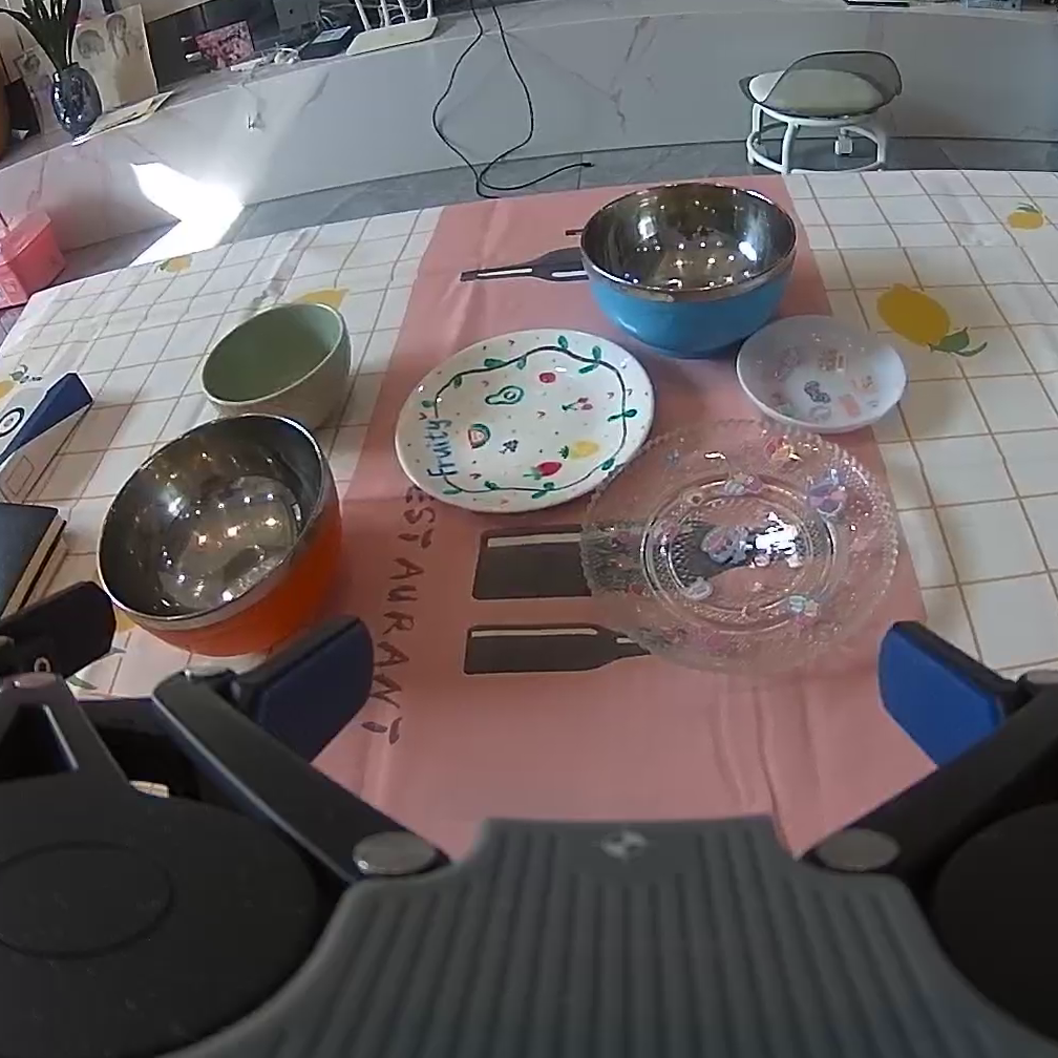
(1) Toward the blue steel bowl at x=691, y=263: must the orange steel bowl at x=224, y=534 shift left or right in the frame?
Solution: Right
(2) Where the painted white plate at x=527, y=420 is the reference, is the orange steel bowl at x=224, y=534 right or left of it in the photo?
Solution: Left
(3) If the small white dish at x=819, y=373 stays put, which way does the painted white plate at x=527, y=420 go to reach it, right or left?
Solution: Right
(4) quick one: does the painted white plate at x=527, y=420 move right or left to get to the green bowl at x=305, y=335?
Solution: Left
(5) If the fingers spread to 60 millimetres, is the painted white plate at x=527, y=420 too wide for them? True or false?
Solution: True
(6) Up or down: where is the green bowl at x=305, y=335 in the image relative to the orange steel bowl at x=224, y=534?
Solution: Up
